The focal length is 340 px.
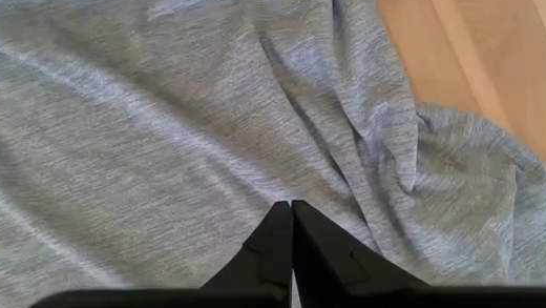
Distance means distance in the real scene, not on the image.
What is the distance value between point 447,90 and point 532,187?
0.077 metres

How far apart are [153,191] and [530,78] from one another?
0.242m

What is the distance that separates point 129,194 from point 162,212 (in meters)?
0.021

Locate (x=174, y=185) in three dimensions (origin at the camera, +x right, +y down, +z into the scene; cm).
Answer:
(-5.7, 1.8, 19.3)

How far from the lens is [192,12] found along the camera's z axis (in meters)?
0.208

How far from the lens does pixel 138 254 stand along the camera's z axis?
186mm

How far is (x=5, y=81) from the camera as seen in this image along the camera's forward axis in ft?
0.631

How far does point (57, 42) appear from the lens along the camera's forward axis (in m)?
0.198

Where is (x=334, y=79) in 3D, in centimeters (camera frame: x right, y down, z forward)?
(3.7, -4.5, 20.8)

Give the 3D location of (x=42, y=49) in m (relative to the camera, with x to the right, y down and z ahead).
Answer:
(-0.138, -0.062, 0.196)

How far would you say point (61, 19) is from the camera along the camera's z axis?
0.200 metres

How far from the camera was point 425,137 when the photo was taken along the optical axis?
0.687ft

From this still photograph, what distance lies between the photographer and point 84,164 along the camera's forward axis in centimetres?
19.0

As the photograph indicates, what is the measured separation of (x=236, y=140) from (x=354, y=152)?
7.0 centimetres

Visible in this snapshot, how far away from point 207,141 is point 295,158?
0.053m

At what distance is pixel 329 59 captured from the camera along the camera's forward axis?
0.688ft

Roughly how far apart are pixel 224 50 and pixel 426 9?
0.430 ft

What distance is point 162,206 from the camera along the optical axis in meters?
0.190
